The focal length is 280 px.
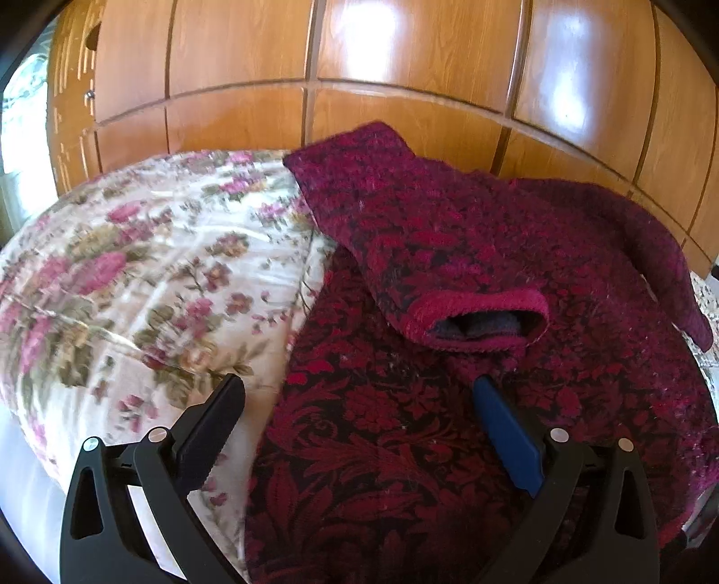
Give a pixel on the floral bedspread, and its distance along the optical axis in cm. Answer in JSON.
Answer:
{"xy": [135, 278], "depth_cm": 15.6}

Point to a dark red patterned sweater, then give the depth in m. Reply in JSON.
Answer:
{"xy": [404, 426], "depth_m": 0.085}

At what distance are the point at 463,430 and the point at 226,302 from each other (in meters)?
0.140

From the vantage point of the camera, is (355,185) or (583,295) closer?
(583,295)

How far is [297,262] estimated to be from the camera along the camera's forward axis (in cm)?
19.0

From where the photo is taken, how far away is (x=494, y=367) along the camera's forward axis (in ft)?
0.360

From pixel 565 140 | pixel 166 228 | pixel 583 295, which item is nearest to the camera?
pixel 583 295

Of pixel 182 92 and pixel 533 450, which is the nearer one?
pixel 533 450

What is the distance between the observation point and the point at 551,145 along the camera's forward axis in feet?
1.302

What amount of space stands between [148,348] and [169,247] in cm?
10.9

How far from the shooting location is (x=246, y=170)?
0.319m

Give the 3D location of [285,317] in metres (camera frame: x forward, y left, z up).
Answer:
(0.149, 0.040, -0.009)

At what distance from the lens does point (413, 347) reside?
0.369 feet

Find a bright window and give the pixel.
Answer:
(23, 125)

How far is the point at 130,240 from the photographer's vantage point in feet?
0.627

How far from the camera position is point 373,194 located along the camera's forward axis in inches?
7.98

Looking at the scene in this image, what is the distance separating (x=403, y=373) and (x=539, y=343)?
3.19 inches

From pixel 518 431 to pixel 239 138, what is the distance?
65.8 cm

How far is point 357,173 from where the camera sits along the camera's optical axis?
0.244m

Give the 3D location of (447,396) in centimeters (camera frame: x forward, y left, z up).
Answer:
(9.8, -3.4, -3.6)
